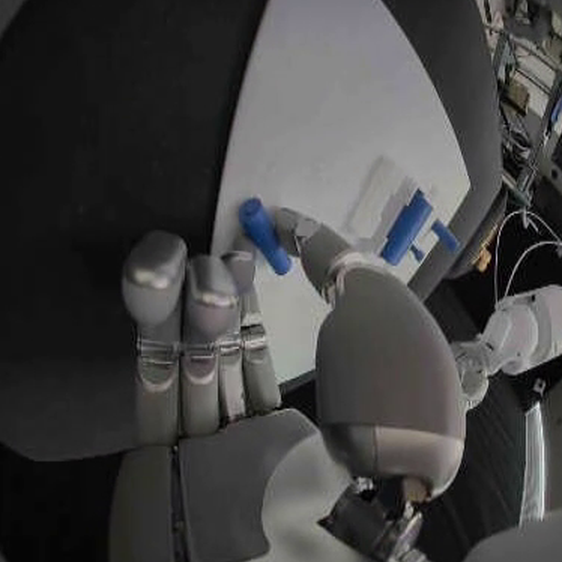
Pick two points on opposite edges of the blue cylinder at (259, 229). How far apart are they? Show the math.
Physical size ~ 5.2 cm
Opposite edges: (246, 202), (281, 273)
Apparent size = sqrt((281 - 246)**2 + (273 - 202)**2) = 79 px
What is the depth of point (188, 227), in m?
0.12
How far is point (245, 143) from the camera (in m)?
0.10
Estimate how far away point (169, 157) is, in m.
0.09
